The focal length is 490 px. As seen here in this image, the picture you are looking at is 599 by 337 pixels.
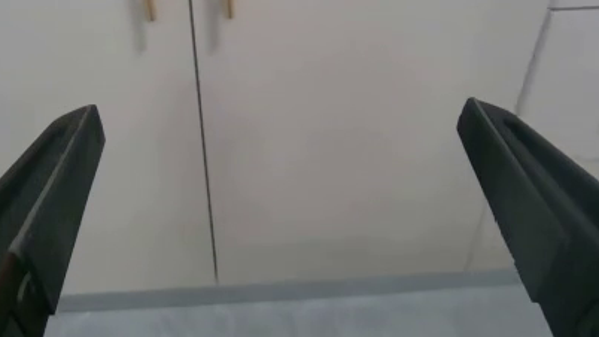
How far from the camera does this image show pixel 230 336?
2.912 feet

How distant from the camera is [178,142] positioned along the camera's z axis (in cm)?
59.9

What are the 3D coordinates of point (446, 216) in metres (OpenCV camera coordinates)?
(0.222, 0.073, 0.778)

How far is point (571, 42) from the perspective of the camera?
609mm

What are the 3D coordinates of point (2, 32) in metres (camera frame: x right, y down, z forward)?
(-0.312, -0.143, 0.469)

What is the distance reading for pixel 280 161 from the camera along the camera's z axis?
65.1 centimetres

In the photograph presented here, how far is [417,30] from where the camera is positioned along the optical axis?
561 mm

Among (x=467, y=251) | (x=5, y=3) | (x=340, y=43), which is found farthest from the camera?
(x=467, y=251)

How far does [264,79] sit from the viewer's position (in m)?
0.564

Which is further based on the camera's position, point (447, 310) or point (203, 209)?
point (447, 310)

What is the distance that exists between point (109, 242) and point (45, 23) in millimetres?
342

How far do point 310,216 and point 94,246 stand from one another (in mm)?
321

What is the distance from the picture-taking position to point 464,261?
0.857m

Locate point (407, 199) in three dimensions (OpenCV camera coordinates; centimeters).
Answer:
(15.5, 4.3, 73.7)

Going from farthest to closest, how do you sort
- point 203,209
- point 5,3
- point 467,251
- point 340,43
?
point 467,251 > point 203,209 > point 340,43 > point 5,3

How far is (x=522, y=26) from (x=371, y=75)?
0.592 ft

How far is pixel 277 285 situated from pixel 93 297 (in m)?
0.337

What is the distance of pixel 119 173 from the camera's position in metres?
0.616

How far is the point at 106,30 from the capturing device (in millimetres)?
490

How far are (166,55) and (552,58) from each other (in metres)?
0.466

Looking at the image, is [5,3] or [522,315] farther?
[522,315]

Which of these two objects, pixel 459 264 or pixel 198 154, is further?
pixel 459 264

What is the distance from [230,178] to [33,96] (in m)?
0.265
